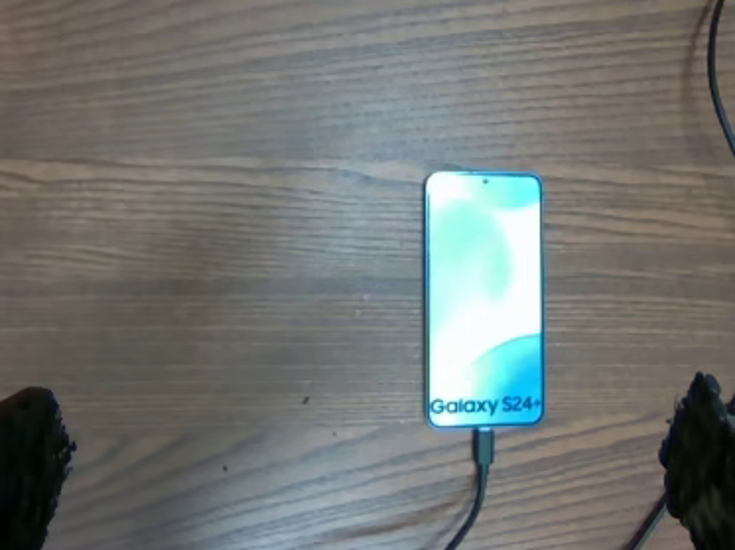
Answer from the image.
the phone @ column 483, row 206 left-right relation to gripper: right
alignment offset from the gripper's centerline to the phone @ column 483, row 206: right: 6.6 cm / down: 10.8 cm
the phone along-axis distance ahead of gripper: 28.8 cm
